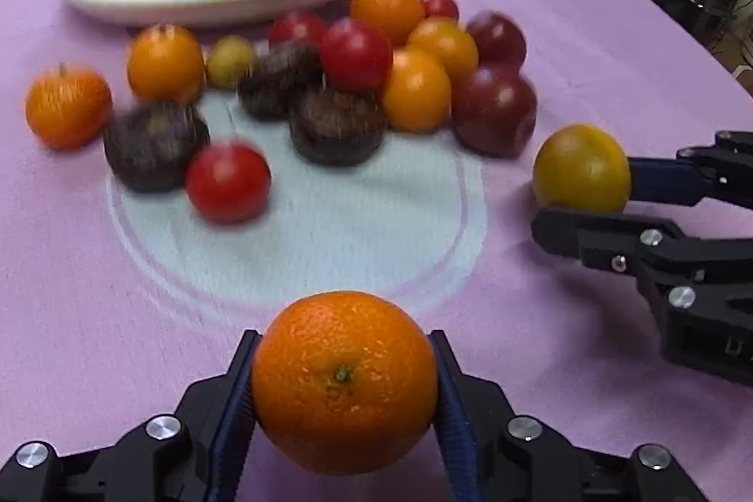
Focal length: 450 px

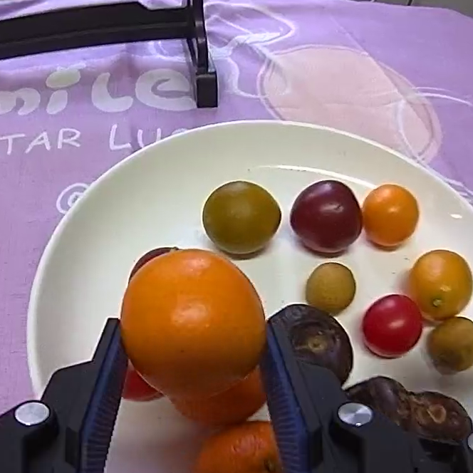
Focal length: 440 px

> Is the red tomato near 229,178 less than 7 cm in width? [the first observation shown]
Yes
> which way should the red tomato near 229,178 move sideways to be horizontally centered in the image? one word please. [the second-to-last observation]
Right
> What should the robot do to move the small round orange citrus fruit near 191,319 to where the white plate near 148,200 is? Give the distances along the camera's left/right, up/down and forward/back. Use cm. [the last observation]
Left: 2.4 cm, then up: 3.5 cm, then forward: 15.0 cm
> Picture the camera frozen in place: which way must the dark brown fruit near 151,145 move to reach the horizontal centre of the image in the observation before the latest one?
Right
